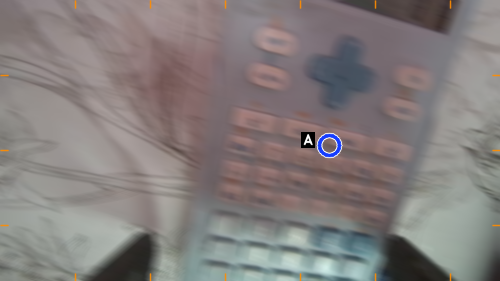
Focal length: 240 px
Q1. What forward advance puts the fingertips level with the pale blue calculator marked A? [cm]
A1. About 0.5cm along the axis.

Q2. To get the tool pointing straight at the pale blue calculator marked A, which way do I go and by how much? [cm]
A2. Translate 1.9cm to the right and 4.2cm up.

